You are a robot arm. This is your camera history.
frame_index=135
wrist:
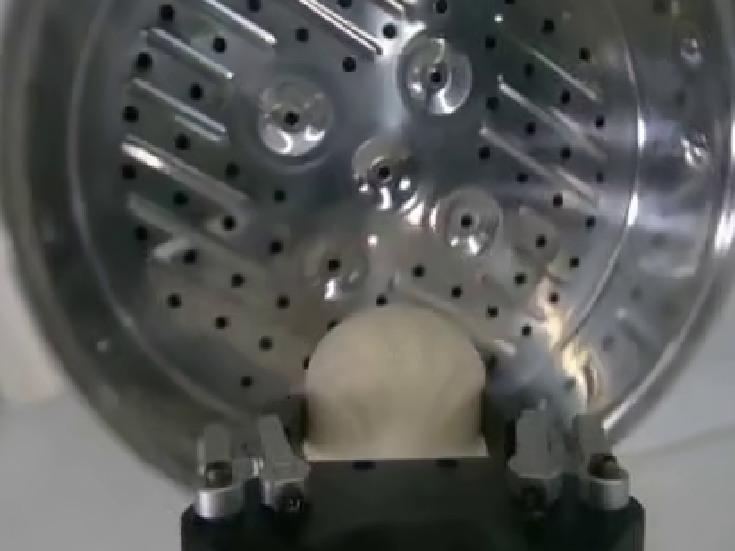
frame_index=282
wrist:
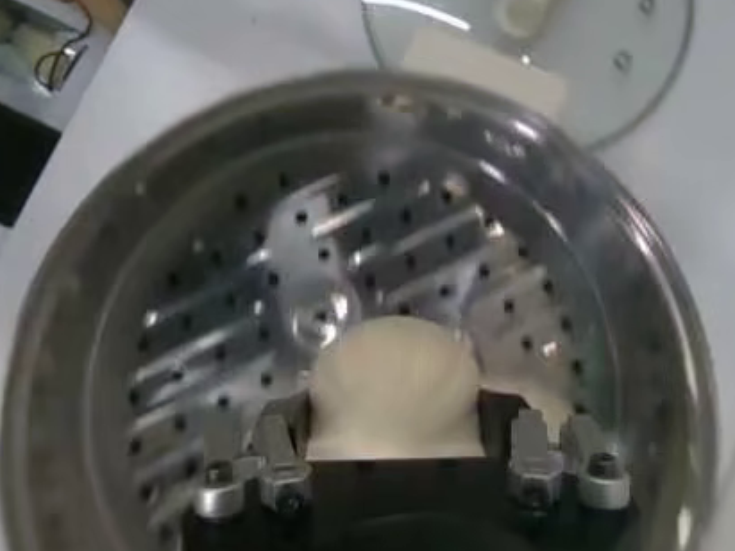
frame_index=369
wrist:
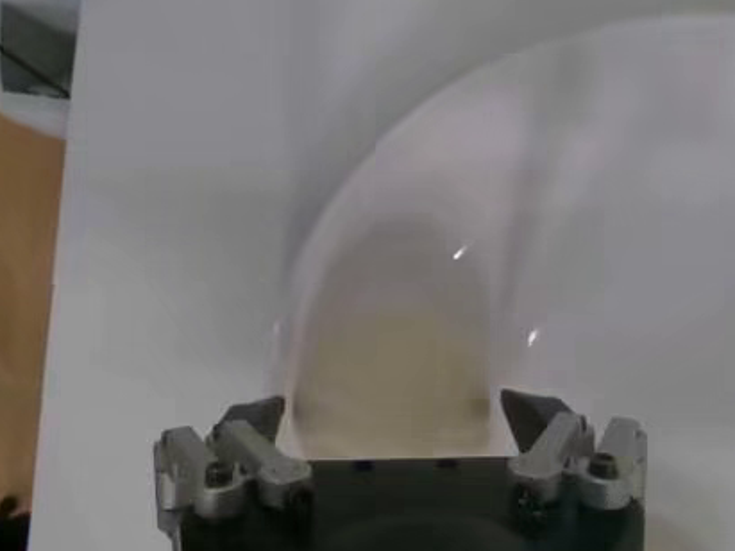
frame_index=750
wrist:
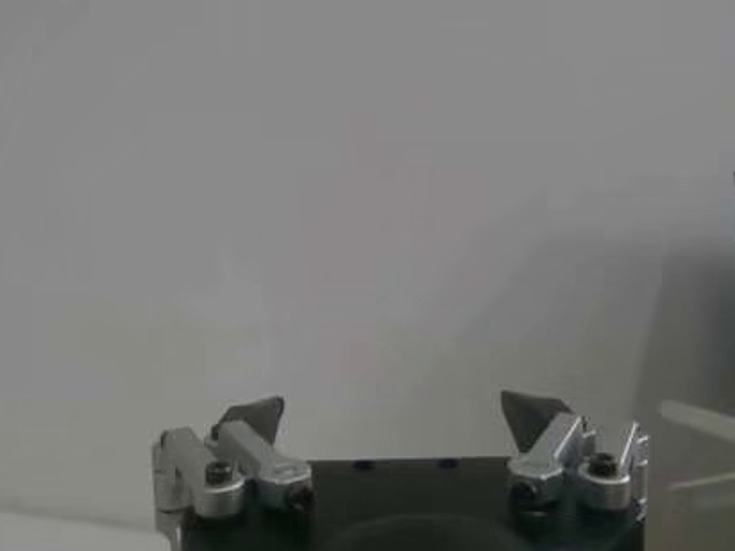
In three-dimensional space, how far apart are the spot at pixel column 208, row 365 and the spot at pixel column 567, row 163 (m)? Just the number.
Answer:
0.396
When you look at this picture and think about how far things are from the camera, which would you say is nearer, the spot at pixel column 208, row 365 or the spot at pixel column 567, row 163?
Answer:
spot at pixel column 208, row 365
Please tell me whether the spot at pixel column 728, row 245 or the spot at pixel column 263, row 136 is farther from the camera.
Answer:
spot at pixel column 728, row 245
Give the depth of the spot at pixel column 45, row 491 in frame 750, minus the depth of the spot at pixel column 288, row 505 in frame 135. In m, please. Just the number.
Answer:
0.332
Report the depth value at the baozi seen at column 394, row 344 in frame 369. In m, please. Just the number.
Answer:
0.252
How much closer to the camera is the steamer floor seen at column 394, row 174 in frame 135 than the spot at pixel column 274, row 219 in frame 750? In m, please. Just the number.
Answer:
0.223
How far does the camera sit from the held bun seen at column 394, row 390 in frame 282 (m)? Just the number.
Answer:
0.226
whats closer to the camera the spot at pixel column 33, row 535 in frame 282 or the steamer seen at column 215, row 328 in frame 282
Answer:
spot at pixel column 33, row 535 in frame 282
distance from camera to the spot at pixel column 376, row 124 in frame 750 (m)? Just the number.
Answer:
0.539
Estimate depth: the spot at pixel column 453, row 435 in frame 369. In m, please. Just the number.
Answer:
0.254
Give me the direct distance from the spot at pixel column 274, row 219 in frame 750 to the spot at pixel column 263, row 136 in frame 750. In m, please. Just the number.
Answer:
0.072
